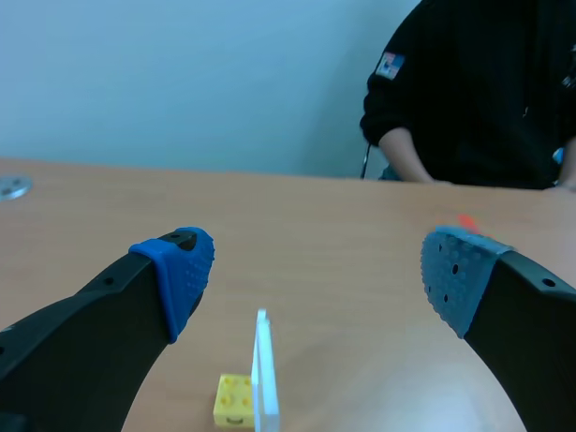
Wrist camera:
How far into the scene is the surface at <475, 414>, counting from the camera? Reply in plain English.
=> Roughly 28 centimeters.
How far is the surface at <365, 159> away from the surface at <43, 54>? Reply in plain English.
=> That's roughly 77 centimeters.
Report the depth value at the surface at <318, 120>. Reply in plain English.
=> Maybe 94 centimeters.
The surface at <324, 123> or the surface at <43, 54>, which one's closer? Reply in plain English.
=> The surface at <43, 54> is nearer the lens.
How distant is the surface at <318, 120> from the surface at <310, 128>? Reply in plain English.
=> Approximately 3 centimeters.
